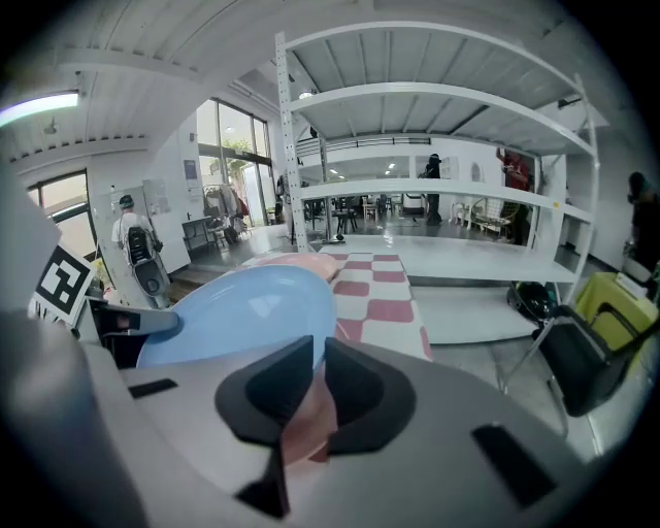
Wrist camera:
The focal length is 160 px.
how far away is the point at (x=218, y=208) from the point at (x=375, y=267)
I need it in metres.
approx. 4.076 meters
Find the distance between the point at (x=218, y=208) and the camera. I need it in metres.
approx. 3.245 meters
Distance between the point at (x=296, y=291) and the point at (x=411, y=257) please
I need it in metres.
approx. 0.767 meters
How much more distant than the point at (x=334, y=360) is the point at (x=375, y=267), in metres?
approx. 0.361 meters
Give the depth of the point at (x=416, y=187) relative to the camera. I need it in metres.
approx. 0.523 meters
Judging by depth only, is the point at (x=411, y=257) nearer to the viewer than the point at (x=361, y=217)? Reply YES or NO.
YES
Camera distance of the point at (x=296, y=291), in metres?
approx. 0.210 meters
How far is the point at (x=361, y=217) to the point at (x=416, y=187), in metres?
approx. 4.132 meters
